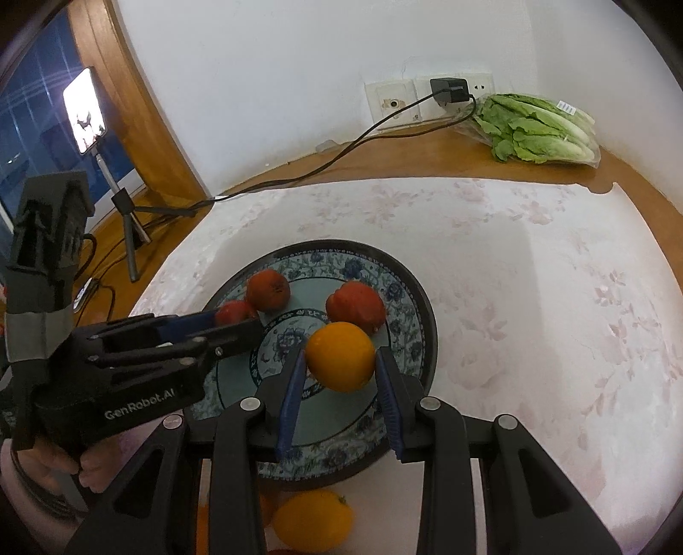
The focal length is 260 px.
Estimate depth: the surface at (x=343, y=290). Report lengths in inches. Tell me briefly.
The distance between the lens and the surface at (x=343, y=290) is 6.0 inches.

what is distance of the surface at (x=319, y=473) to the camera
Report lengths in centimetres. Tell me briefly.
From where the picture was taken, the surface at (x=319, y=473) is about 10.4 centimetres away.

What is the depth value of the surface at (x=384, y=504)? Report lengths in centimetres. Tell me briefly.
The range from the camera to the surface at (x=384, y=504) is 9.8 centimetres.

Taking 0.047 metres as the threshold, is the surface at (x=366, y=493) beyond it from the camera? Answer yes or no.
yes

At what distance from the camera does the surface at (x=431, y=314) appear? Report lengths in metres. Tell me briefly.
From where the picture was taken, the surface at (x=431, y=314) is about 0.138 metres away.

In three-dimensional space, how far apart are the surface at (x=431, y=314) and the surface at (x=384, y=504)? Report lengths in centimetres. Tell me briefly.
The real-world distance between the surface at (x=431, y=314) and the surface at (x=384, y=504) is approximately 10.7 centimetres.

